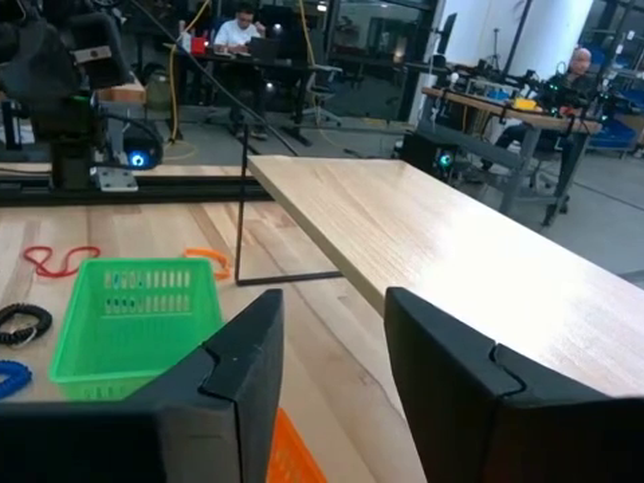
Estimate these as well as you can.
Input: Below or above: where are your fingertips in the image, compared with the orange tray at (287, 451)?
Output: The fingertips appear above the orange tray at (287, 451) in the image.
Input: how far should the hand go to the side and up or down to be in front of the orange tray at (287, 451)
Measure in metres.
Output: Move 0.019 metres to the left and 0.150 metres down.
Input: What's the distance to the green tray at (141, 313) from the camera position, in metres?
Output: That's 0.415 metres.
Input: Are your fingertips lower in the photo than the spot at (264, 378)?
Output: No.
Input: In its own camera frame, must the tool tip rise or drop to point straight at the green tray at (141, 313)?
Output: Down, in the camera frame.
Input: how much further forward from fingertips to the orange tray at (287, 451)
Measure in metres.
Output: Approx. 0.099 metres.
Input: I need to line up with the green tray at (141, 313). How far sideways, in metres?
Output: Roughly 0.164 metres to the left.
